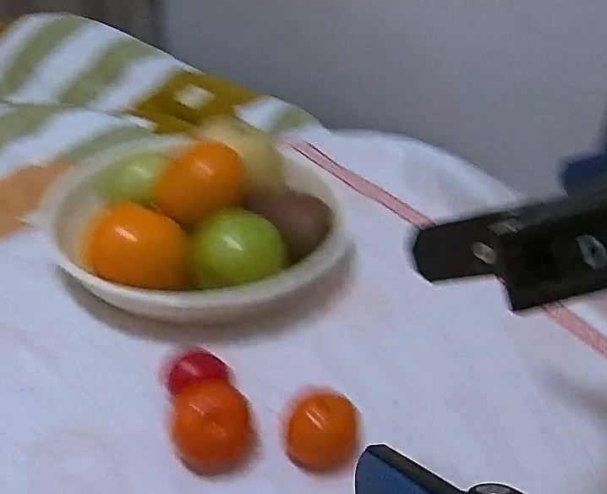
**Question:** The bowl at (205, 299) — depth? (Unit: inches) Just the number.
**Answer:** 12.8

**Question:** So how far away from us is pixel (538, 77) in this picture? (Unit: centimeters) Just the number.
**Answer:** 86.6

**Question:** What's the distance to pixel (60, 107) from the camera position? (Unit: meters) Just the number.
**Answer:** 0.895

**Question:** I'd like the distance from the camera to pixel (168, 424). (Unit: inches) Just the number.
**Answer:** 11.6

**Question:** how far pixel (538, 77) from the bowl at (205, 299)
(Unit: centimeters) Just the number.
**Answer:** 73.3

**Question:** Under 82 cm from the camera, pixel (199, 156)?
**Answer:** Yep.

